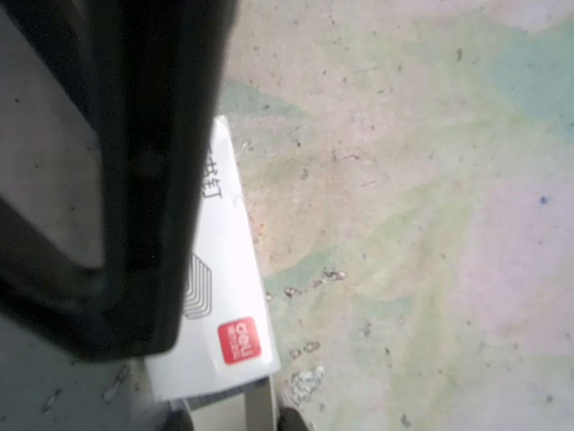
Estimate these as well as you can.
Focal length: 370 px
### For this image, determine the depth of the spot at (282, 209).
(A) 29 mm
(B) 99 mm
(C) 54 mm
B

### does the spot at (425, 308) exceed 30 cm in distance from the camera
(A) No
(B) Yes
A

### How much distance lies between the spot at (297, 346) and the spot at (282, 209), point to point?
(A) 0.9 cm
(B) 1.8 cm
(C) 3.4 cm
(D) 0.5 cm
C

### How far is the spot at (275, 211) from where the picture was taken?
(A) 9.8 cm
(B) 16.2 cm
A

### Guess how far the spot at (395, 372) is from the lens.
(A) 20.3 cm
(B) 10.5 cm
B

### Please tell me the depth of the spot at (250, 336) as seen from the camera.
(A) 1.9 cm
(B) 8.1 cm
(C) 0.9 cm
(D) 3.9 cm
B

